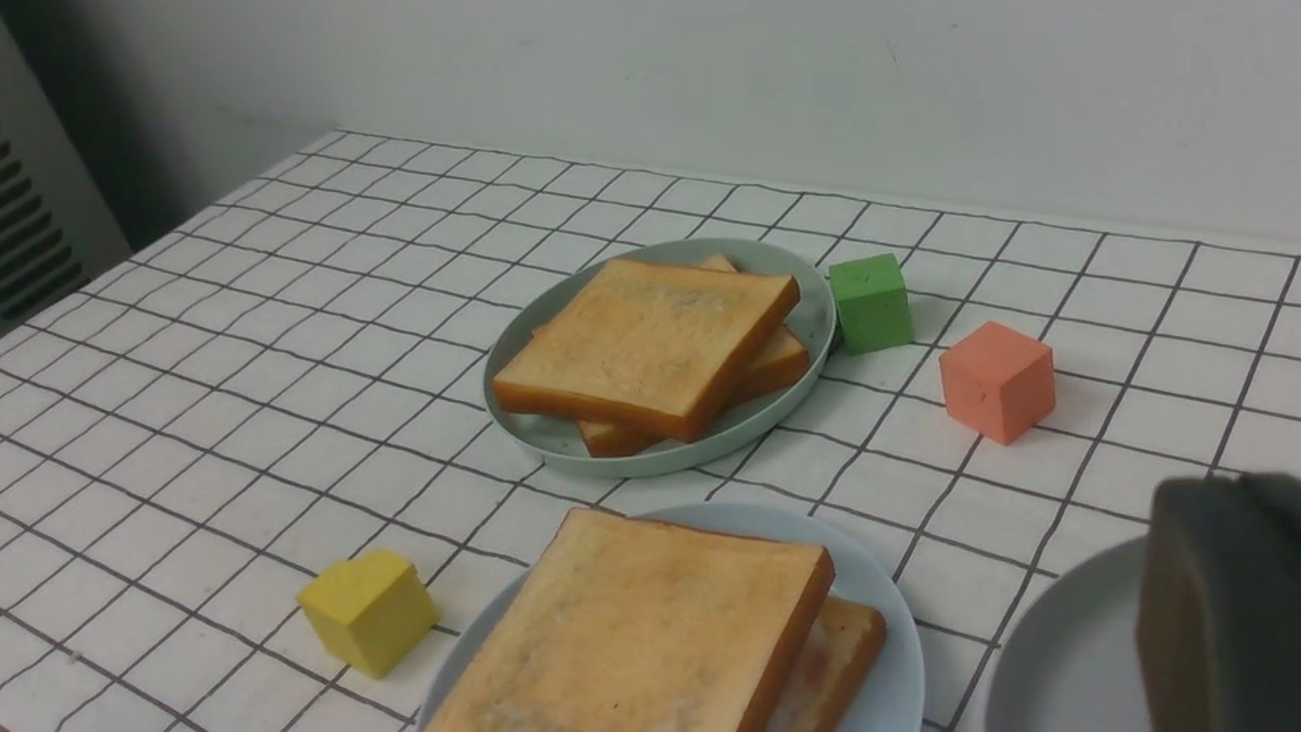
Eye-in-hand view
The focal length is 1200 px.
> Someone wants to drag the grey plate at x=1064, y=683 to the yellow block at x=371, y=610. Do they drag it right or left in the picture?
Left
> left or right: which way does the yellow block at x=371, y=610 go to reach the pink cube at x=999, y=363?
Right
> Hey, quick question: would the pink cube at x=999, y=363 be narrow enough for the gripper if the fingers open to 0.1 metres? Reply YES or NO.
YES
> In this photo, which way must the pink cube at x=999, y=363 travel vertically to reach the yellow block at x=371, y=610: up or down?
Down
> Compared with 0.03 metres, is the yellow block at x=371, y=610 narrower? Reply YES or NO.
NO
